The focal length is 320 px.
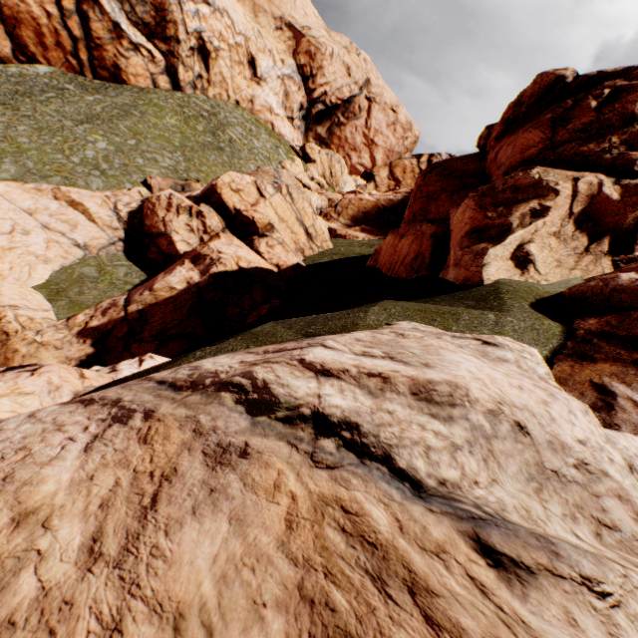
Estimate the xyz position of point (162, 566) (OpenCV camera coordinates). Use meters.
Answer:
(-0.57, 0.91, 1.17)

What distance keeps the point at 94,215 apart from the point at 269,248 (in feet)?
38.4

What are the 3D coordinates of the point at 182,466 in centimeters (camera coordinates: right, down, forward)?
(-75, 81, 176)

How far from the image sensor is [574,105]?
372 inches

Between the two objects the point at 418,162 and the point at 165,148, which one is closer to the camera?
the point at 165,148

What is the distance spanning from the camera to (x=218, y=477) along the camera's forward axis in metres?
1.68

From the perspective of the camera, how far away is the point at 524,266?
306 inches

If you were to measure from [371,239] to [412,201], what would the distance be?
1619cm

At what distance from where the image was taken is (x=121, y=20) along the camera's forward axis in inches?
1355

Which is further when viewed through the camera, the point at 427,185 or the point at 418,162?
the point at 418,162

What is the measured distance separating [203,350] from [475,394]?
425 cm

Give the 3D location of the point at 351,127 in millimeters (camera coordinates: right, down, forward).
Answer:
(6018, -35643, 59250)

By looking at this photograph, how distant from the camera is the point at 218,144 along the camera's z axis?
36375mm

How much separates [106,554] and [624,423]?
4.94 m

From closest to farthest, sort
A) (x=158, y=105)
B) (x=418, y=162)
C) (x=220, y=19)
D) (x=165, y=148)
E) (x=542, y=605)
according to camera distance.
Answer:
(x=542, y=605) → (x=165, y=148) → (x=158, y=105) → (x=220, y=19) → (x=418, y=162)

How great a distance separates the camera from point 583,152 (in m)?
8.58

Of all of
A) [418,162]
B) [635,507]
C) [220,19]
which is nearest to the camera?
[635,507]

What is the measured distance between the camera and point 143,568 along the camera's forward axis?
1167 millimetres

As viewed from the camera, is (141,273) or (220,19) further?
(220,19)

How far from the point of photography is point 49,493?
60.2 inches

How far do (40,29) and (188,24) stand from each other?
49.0ft

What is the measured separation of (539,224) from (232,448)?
30.0 feet

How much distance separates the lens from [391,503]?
156 cm
